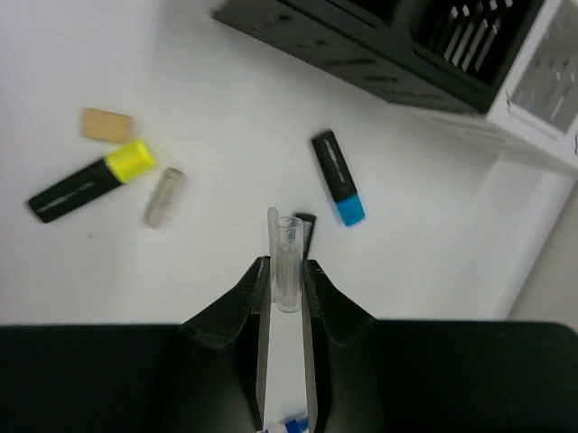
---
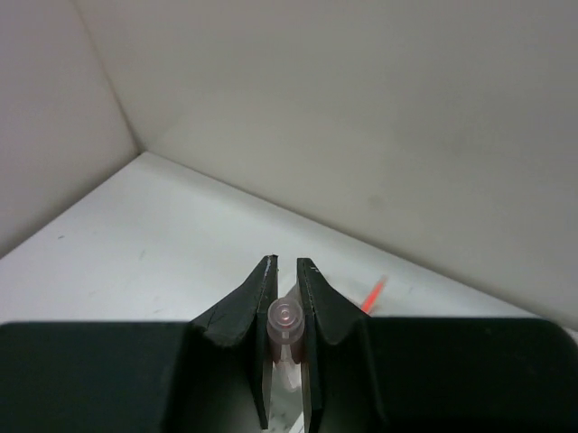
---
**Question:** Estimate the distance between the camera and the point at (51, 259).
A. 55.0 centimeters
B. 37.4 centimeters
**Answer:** A

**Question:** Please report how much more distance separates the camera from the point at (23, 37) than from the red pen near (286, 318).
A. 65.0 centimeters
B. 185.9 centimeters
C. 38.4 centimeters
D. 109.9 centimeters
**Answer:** C

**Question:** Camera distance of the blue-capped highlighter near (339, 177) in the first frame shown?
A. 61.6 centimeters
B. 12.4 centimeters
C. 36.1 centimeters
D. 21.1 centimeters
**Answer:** C

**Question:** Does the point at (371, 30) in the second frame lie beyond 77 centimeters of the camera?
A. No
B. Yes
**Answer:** A

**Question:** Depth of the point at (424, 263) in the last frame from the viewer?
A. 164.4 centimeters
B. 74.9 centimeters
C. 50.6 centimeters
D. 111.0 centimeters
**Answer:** C

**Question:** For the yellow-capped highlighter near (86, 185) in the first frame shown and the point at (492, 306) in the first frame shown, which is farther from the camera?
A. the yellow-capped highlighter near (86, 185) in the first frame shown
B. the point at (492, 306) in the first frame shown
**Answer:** B

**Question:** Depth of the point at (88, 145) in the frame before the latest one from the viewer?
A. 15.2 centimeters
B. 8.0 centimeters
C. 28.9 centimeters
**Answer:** C

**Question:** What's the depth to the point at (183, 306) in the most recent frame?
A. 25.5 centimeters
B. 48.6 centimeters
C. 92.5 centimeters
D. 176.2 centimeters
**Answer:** B

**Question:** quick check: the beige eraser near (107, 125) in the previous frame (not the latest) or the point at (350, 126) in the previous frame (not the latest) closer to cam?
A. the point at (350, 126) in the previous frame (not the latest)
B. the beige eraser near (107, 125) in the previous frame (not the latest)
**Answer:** B

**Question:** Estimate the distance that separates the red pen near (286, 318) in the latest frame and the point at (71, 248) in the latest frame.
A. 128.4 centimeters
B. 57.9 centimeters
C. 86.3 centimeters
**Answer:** B

